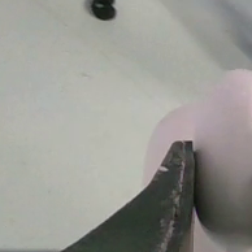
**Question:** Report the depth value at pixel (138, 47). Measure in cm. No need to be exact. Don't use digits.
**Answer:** Fifty-five centimetres.

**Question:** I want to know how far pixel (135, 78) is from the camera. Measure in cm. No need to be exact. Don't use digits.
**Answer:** Fifty-three centimetres.

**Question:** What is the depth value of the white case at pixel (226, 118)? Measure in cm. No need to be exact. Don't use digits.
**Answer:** Fourteen centimetres.

